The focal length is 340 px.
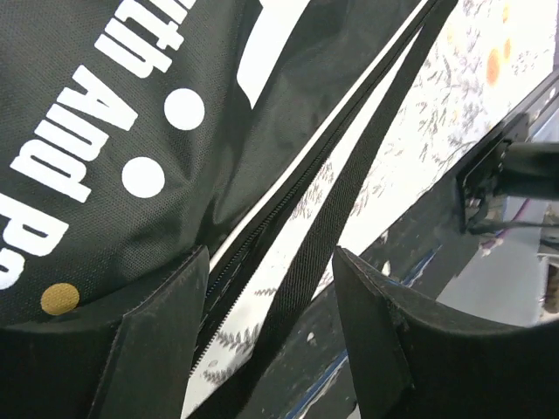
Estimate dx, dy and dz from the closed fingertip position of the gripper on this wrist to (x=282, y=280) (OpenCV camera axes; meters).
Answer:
(0.007, 0.021, 0.045)

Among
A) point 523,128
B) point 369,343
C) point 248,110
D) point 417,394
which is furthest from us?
point 523,128

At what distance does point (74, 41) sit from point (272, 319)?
157mm

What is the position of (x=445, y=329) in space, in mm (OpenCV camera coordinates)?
(32, 22, 63)

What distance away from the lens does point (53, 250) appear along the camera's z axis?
4.23 inches

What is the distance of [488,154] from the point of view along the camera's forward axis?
1.193 ft

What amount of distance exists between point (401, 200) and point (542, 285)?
66.2cm

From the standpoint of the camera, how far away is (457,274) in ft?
1.226

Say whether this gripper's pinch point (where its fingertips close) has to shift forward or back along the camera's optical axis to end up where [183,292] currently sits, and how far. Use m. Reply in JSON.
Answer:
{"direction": "back", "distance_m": 0.036}

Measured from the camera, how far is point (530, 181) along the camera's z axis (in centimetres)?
35.4

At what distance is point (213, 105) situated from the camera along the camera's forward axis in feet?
0.462

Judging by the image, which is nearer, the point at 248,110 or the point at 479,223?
the point at 248,110

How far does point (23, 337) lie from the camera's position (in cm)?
4.3

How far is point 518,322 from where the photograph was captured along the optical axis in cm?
61.8

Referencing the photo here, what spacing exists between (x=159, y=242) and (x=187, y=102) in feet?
0.182

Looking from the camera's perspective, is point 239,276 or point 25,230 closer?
point 25,230

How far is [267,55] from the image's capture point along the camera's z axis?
0.513ft

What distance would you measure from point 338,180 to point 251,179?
70 mm

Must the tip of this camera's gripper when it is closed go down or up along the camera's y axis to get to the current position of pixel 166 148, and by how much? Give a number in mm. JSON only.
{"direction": "up", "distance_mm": 42}

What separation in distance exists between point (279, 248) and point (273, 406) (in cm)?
10.2

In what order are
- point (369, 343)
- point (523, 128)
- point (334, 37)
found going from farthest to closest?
1. point (523, 128)
2. point (334, 37)
3. point (369, 343)

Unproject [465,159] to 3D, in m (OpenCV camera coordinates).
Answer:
(0.193, -0.053, 0.339)

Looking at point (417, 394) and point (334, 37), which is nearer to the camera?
point (417, 394)

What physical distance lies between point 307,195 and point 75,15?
0.132 meters

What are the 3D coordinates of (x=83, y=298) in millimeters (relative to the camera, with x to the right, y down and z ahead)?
(-64, 29, 115)

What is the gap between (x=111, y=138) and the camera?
4.54 inches

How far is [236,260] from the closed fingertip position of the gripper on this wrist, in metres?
0.025
